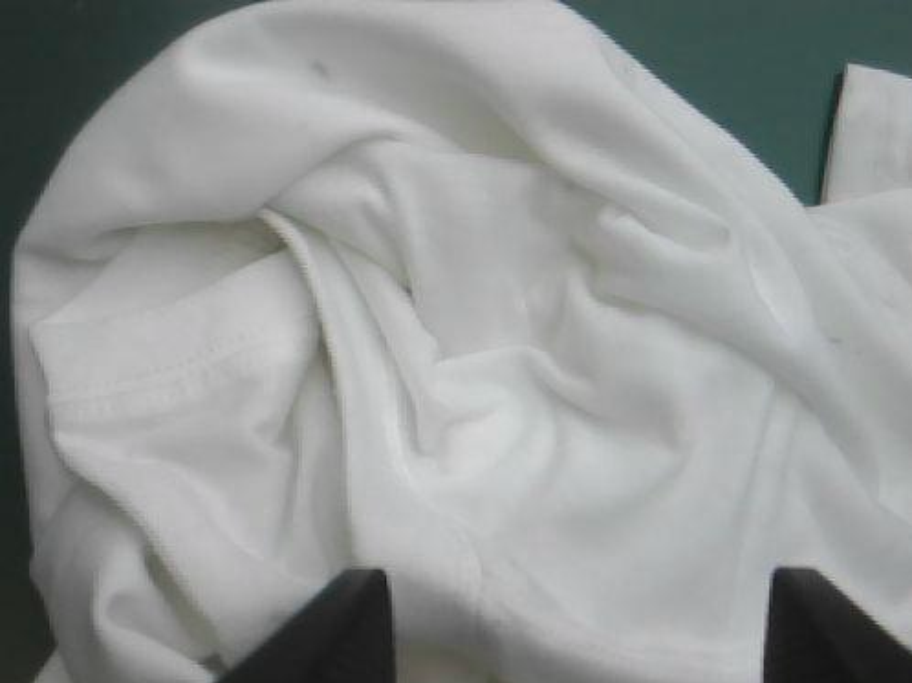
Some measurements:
- Estimate the distance between the fingertips and the white cloth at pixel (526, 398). Report lengths in mm. A rough figure will do.
= 126
